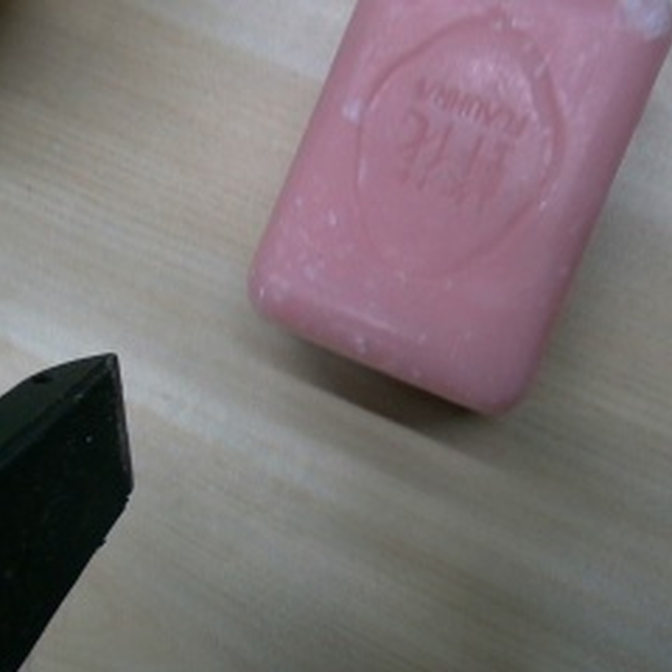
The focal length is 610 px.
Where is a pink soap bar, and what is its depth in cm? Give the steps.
Pixel: (483, 105)
Edges: (320, 101), (594, 215)
Size in pixels = sqrt((594 - 320)^2 + (215 - 101)^2) = 297 px
True size: about 5.0 cm
Distance = focal length * true size / size in pixels = 610 * 5.0 / 297 = 10.3 cm
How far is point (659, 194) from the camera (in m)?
0.125
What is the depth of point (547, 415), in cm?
12.8
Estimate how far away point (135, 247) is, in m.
0.138
